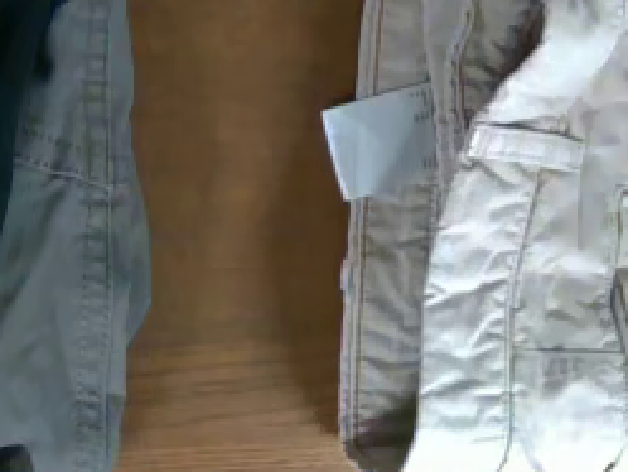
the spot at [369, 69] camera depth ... 31 centimetres
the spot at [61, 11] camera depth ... 26 centimetres
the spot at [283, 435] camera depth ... 33 centimetres
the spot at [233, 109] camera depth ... 31 centimetres
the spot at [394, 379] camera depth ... 31 centimetres
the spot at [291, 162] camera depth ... 32 centimetres
